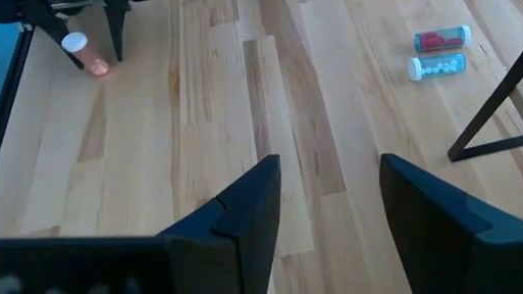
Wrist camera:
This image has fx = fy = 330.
If the white cap near (74,42) is moved to line up with the still gripper, must that move be to the right?
a. Yes b. No
a
which way does the blue bottle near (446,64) need to move to get to the white cap near (74,42)? left or right?
a. right b. left
b
